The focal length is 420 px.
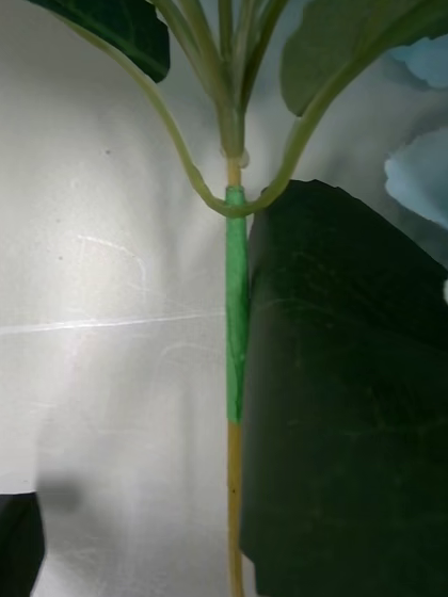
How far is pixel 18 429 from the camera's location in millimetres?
106

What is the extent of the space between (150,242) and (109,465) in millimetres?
58

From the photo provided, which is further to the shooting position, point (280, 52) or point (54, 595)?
point (54, 595)

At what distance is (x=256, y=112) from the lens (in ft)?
0.306

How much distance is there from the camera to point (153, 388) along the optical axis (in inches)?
4.05

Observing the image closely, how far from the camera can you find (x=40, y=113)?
95 millimetres

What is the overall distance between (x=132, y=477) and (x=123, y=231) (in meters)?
0.062

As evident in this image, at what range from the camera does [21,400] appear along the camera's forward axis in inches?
4.12

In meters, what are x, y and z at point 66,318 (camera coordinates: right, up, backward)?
(-0.038, -0.005, -0.101)

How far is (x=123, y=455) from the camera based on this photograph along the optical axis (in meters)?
0.106

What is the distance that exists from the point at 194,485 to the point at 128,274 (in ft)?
0.184

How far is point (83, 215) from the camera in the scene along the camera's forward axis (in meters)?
0.098

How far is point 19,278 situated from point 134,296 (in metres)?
0.029

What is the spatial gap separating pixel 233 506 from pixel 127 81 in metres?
0.106

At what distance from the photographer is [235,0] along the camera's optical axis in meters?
0.086

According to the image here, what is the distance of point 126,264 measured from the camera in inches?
3.90

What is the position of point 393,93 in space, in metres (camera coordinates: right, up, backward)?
(0.037, 0.045, -0.092)

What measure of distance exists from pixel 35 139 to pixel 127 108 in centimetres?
2.3

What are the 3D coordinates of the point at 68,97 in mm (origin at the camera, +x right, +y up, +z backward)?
(-35, 46, -94)
